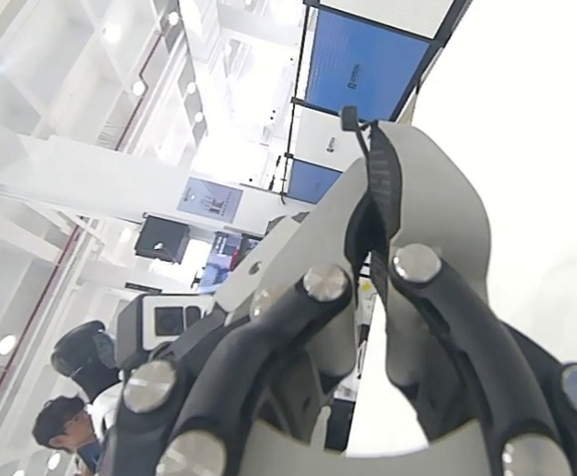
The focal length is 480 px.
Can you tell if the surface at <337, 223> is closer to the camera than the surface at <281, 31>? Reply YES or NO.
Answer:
YES
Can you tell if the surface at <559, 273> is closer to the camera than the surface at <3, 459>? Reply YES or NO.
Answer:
YES
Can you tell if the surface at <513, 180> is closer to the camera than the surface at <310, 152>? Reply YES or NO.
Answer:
YES
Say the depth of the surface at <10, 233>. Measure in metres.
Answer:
Approx. 7.38m
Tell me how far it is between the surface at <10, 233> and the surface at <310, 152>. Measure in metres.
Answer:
Approx. 4.91m
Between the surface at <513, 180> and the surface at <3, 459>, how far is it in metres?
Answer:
Approx. 9.23m
